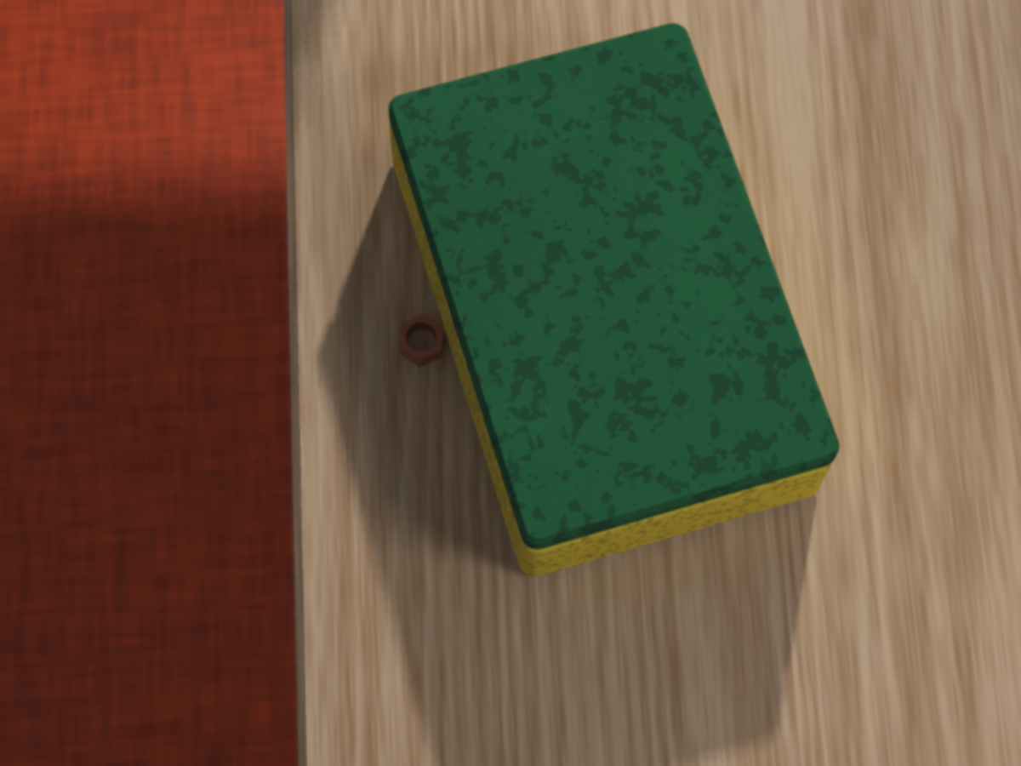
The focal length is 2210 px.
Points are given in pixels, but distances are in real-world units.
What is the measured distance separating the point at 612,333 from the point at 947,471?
8.4cm

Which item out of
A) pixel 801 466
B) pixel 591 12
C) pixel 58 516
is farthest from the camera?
pixel 58 516

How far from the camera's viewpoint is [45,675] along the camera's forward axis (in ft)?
3.835

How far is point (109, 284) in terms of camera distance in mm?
1242

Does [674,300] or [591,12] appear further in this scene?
[591,12]

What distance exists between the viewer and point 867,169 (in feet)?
1.675

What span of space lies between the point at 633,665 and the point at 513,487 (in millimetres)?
50

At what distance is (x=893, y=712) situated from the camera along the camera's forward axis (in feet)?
1.538

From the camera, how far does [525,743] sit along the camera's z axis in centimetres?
46.5

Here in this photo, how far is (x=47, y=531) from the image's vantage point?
3.920ft

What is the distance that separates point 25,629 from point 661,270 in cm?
78.0

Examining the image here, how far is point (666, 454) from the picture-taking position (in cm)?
45.6

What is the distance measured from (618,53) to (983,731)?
0.166 m

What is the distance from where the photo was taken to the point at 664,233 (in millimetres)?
472

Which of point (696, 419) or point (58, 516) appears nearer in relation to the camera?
point (696, 419)

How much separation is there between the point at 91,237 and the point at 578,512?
84.6 centimetres

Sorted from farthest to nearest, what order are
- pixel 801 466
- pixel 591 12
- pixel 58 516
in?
1. pixel 58 516
2. pixel 591 12
3. pixel 801 466

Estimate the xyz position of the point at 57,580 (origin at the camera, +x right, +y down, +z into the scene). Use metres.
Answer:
(-0.243, 0.106, 1.186)

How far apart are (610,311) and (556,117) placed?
1.82 inches

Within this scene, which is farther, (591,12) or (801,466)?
(591,12)

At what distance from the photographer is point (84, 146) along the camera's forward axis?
1.270 m

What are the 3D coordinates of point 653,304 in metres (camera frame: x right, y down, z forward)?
(0.030, -0.017, 0.467)

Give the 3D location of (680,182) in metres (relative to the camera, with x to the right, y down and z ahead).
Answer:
(0.037, -0.043, 0.476)
